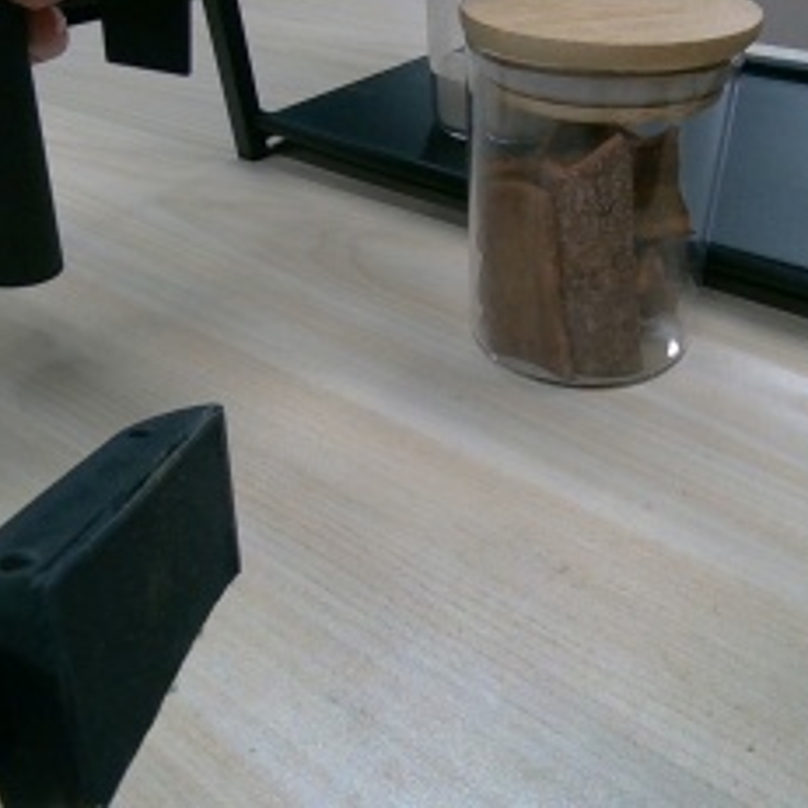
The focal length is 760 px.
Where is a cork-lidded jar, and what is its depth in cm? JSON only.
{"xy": [610, 50], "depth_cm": 14.8}
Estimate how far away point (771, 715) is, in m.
0.132
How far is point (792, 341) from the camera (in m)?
0.219
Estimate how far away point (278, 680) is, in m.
0.138
